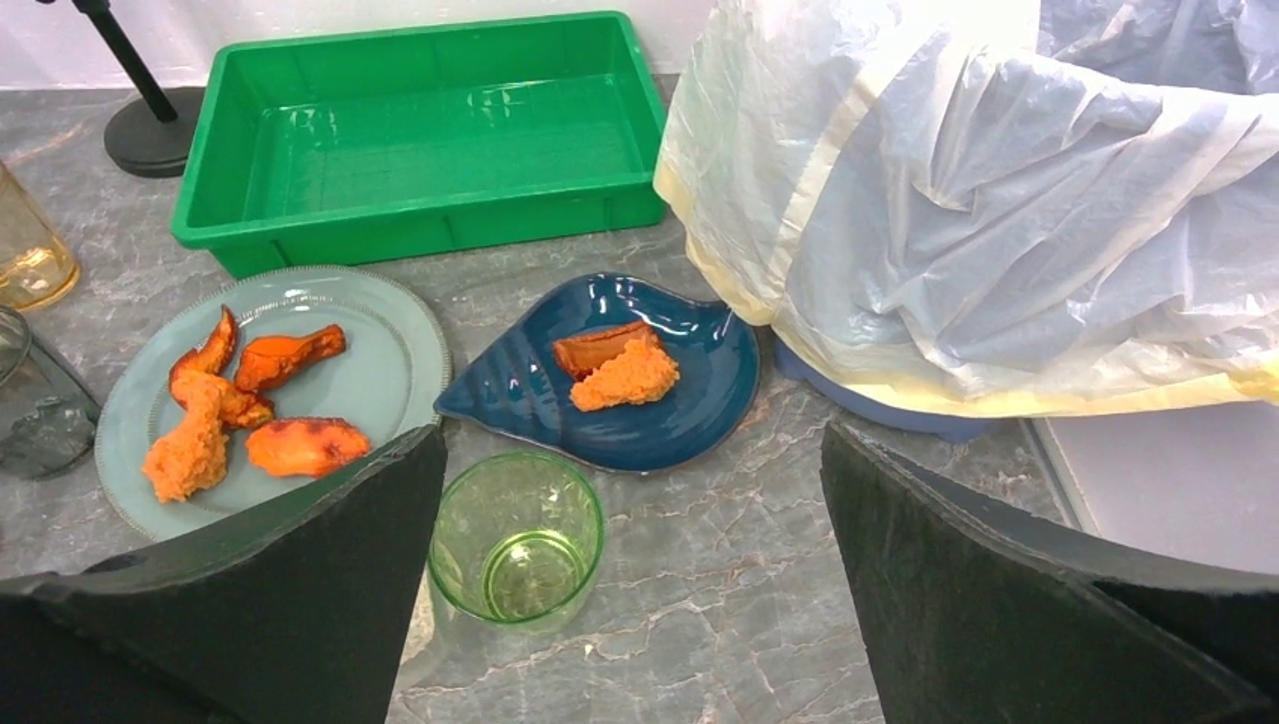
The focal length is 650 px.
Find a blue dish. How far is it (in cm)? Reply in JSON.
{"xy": [509, 392], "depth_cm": 43.4}
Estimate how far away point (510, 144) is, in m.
0.602
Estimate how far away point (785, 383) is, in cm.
46.3
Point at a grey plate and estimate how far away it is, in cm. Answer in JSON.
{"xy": [374, 385], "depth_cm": 44.4}
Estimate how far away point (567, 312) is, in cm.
46.6
